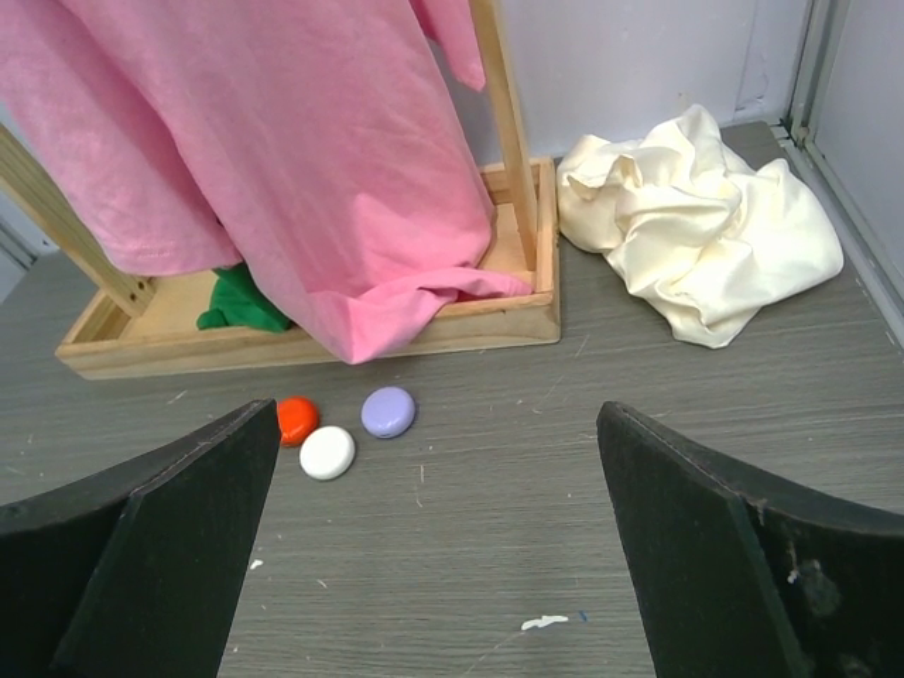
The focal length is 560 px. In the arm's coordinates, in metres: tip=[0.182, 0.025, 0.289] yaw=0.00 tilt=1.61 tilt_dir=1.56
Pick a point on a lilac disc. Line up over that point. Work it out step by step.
Lilac disc: at (387, 413)
Going straight down, the gripper lands at: (556, 660)
Gap right in the picture ≈ -0.120 m
Gap up in the picture ≈ 0.198 m
Picture right, in the arm's axes = (cos(yaw), sin(yaw)) = (cos(0.00), sin(0.00)) = (1.000, 0.000)
Picture up, in the arm's axes = (-sin(yaw), cos(yaw)) = (0.000, 1.000)
Move = gap right × picture right + gap up × picture up = -0.120 × (1.000, 0.000) + 0.198 × (0.000, 1.000) = (-0.120, 0.198) m
New position = tip + move = (0.182, 0.025) + (-0.120, 0.198) = (0.062, 0.223) m
Length of the move = √((-0.120)² + 0.198²) = 0.232 m
Already lined up (within 0.02 m)? 0.232 ≥ 0.02, so no
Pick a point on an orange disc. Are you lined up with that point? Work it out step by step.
Orange disc: at (297, 413)
Going straight down, the gripper lands at: (556, 660)
Gap right in the picture ≈ -0.210 m
Gap up in the picture ≈ 0.213 m
Picture right, in the arm's axes = (cos(yaw), sin(yaw)) = (cos(0.00), sin(0.00)) = (1.000, 0.000)
Picture up, in the arm's axes = (-sin(yaw), cos(yaw)) = (0.000, 1.000)
Move = gap right × picture right + gap up × picture up = -0.210 × (1.000, 0.000) + 0.213 × (0.000, 1.000) = (-0.210, 0.213) m
New position = tip + move = (0.182, 0.025) + (-0.210, 0.213) = (-0.028, 0.238) m
Length of the move = √((-0.210)² + 0.213²) = 0.299 m
Lined up (within 0.02 m)? 0.299 ≥ 0.02, so no
